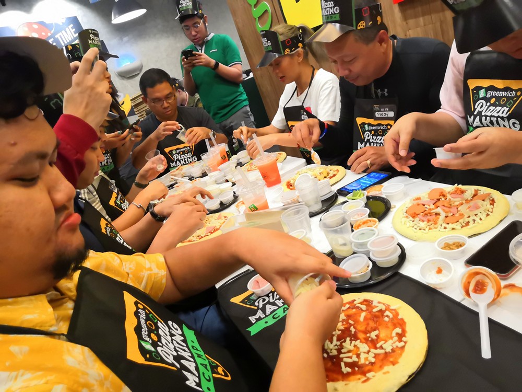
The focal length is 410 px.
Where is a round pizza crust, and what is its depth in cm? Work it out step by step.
Pixel: (464, 231)
Endpoints: (395, 230), (508, 209)
Size in the image = √((508 - 395)² + (230 - 209)²) = 115 px
Physical size ≈ 22.7 cm
Distance from the camera = focal length · physical size / size in the image = 410 · 22.7 / 115 = 80.9 cm
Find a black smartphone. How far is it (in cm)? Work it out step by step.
Pixel: (364, 182)
Endpoints: (337, 193), (391, 173)
Size in the image = √((391 - 337)² + (193 - 173)²) = 58 px
Physical size ≈ 16.2 cm
Distance from the camera = focal length · physical size / size in the image = 410 · 16.2 / 58 = 114.5 cm
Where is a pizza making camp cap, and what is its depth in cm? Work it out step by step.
Pixel: (278, 46)
Endpoints: (257, 64), (303, 37)
Size in the image = √((303 - 257)² + (64 - 37)²) = 53 px
Physical size ≈ 23.7 cm
Distance from the camera = focal length · physical size / size in the image = 410 · 23.7 / 53 = 183.3 cm
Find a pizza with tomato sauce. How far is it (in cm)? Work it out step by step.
Pixel: (450, 212)
Endpoints: (393, 221), (509, 204)
Size in the image = √((509 - 393)² + (221 - 204)²) = 117 px
Physical size ≈ 24.4 cm
Distance from the camera = focal length · physical size / size in the image = 410 · 24.4 / 117 = 85.5 cm
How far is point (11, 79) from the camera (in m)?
0.578
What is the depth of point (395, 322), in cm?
66.0
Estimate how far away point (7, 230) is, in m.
0.506
